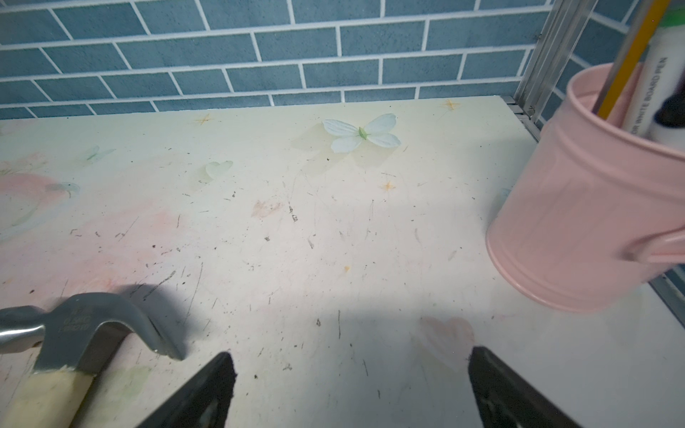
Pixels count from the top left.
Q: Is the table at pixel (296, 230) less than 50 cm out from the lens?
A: yep
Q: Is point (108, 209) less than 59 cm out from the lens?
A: yep
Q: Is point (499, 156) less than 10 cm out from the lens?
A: nope
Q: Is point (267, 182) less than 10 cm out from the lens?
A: nope
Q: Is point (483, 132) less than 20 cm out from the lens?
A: nope
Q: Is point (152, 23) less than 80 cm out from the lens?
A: yep
